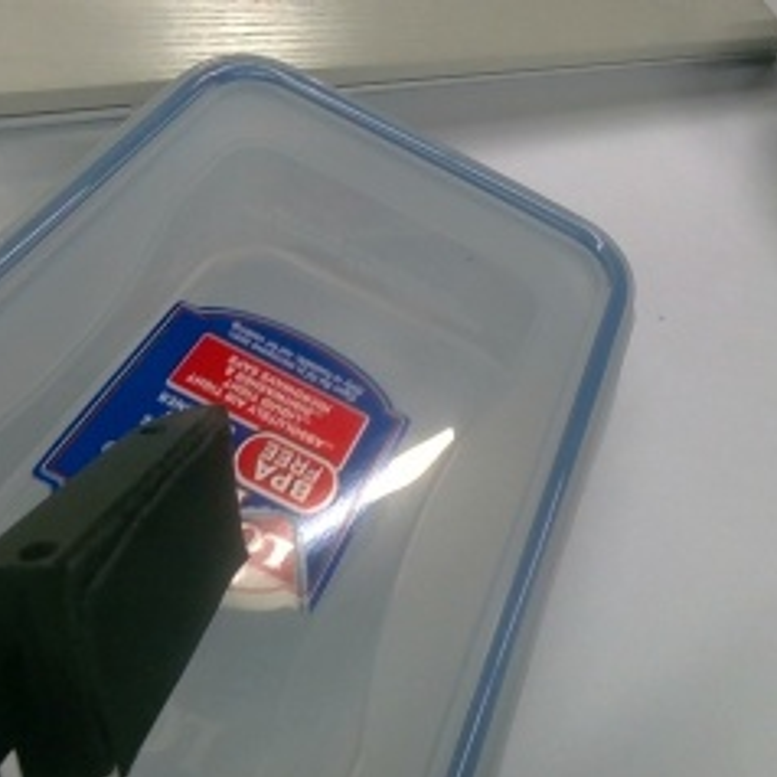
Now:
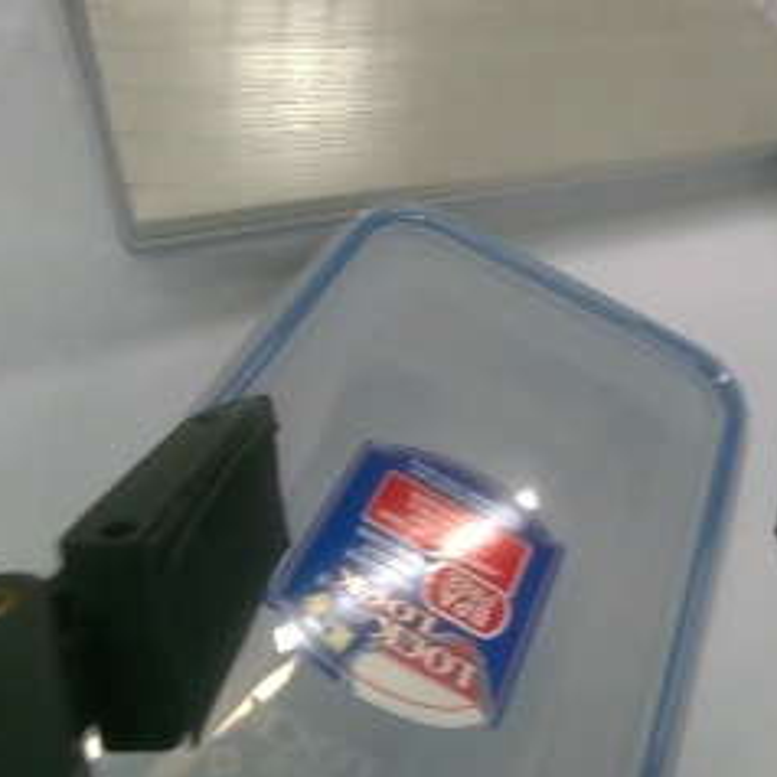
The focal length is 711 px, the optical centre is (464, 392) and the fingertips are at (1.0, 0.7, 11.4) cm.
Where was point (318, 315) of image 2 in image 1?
[135, 170]
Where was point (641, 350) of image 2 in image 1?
[517, 221]
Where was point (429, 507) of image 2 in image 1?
[249, 373]
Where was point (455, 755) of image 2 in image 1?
[261, 646]
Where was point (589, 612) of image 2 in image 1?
[433, 488]
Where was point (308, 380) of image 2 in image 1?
[116, 240]
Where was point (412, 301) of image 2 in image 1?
[252, 161]
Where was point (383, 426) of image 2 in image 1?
[202, 289]
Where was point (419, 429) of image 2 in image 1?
[245, 293]
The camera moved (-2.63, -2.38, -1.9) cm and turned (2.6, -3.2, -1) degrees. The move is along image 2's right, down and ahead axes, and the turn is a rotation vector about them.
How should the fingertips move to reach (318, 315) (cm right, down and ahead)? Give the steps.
In image 1: (135, 170)
Lens distortion: small
With the camera's turn undone = (135, 170) rotated by (-2.6, 3.2, 1) degrees = (189, 205)
Disparity in x = 189 − 318 = -129 px
Pixels from centre = 189 − 464 = -275 px
Depth = (focal length × move right − pixels from centre × move ahead) / disparity = (711 × (-2.63) − (-275) × (-1.9)) / (-129) = (-1869.93 − 522.5) / (-129) = -2392.43 / (-129) = 18.5 cm
Right of the camera = (x − centre x) × depth / focal length = (318 − 464) × 18.5 / 711 = -3.8 cm
Down from the camera = (y − centre y) × depth / focal length = (315 − 392) × 18.5 / 711 = -2.0 cm
From the fingertips = (right, down, depth) − fingertips = (-3.8, -2.0, 18.5) − (1.0, 0.7, 11.4) = (-4.8, -2.7, 7.1) cm
Between the fingers? no
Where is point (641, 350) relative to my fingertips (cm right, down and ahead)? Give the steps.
In image 1: (517, 221)
Lens distortion: small
With the camera's turn undone = (517, 221) rotated by (-2.6, 3.2, 1) degrees = (559, 255)
Disparity in y = 255 − 350 = -95 px
Pixels from centre = 255 − 392 = -137 px
Depth = (focal length × move down − pixels from centre × move ahead) / disparity = (711 × (-2.38) − (-137) × (-1.9)) / (-95) = (-1692.18 − 260.3) / (-95) = -1952.48 / (-95) = 20.6 cm
Right of the camera = (x − centre x) × depth / focal length = (641 − 464) × 20.6 / 711 = 5.1 cm
Down from the camera = (y − centre y) × depth / focal length = (350 − 392) × 20.6 / 711 = -1.2 cm
From the fingertips = (right, down, depth) − fingertips = (5.1, -1.2, 20.6) − (1.0, 0.7, 11.4) = (4.1, -1.9, 9.2) cm
Between the fingers? no
